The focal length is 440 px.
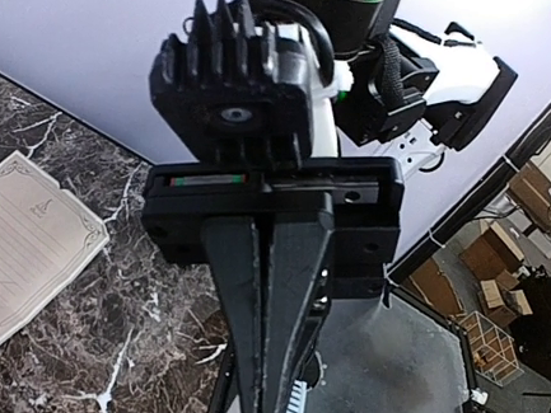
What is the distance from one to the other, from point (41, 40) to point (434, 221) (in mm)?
806

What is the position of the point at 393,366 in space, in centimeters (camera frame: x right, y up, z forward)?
(21.0, -27.3, 70.5)

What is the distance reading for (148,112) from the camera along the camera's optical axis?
74.7 cm

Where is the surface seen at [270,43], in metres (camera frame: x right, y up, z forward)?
(-0.001, 0.036, 0.092)

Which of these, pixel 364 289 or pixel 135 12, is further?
pixel 135 12

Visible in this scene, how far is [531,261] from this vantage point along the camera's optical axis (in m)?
3.363

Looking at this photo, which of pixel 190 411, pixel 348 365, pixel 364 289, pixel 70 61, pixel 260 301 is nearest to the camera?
pixel 260 301

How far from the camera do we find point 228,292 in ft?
0.464

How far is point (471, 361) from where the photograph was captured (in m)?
0.872

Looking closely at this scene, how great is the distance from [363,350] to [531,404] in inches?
112.64

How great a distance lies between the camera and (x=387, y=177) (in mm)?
160

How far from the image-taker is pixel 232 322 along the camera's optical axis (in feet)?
0.453

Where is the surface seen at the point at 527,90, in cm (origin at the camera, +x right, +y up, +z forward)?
(42.0, 19.5, 63.0)

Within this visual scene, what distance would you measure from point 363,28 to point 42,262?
0.440 m

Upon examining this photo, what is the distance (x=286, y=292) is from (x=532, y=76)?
2.238 feet

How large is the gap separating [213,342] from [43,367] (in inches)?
8.63

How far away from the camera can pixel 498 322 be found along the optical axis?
123.81 inches

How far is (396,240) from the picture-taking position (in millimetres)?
176

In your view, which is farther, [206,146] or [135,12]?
[135,12]

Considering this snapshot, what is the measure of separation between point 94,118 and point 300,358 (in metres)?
0.731

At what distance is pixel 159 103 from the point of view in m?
0.101

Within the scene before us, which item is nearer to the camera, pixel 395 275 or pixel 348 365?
pixel 348 365

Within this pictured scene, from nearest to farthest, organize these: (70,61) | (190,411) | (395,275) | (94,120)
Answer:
1. (190,411)
2. (70,61)
3. (94,120)
4. (395,275)
